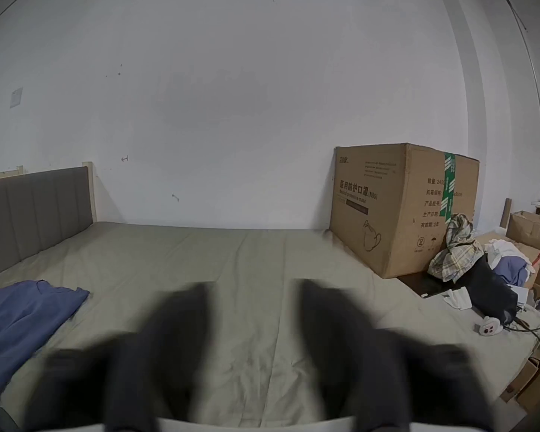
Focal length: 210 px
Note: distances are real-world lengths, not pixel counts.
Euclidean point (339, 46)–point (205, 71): 836 millimetres
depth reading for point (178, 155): 1066 millimetres
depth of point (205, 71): 950 millimetres
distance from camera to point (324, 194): 1238 millimetres
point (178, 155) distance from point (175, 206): 296 millimetres
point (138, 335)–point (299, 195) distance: 1036 millimetres
